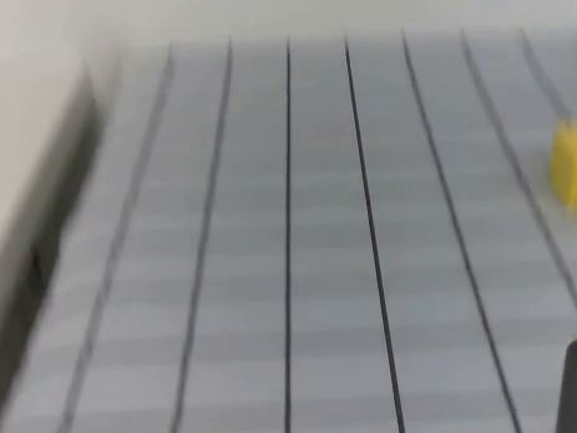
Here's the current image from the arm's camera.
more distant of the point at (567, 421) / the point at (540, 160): The point at (540, 160).
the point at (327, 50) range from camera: 697 mm.
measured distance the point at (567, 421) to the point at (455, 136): 464 mm.
